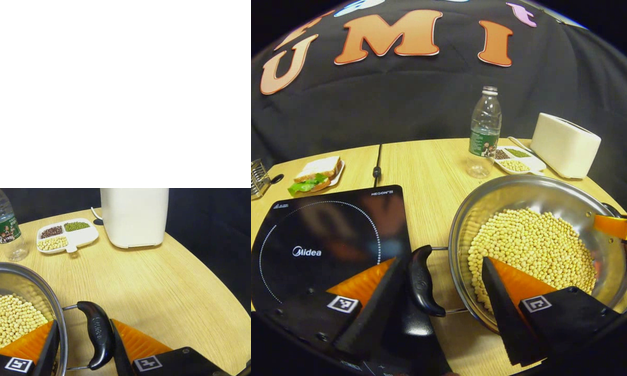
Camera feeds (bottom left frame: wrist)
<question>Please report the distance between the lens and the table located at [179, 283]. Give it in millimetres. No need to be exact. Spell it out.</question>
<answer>two hundred forty-eight millimetres</answer>
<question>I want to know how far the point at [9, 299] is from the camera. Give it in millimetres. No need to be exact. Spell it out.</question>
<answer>one hundred seventy-seven millimetres</answer>
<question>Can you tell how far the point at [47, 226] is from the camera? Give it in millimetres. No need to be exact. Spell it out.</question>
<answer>three hundred fifty-two millimetres</answer>
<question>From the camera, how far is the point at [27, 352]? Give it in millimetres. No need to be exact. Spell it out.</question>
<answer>seventy-nine millimetres</answer>
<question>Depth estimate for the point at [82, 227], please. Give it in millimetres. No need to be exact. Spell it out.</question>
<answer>three hundred fifty-two millimetres</answer>
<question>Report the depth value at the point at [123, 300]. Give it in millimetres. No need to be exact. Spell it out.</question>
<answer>two hundred twenty millimetres</answer>
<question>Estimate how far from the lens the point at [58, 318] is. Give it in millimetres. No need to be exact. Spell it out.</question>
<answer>one hundred twenty-seven millimetres</answer>
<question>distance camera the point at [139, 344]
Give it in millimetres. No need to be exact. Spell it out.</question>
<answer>one hundred nine millimetres</answer>
